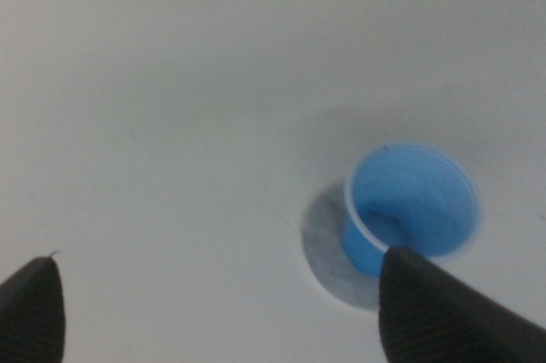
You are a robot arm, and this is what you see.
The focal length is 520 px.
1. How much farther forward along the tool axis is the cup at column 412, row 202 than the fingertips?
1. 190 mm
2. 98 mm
1.
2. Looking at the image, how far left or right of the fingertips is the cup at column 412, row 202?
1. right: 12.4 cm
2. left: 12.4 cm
1.
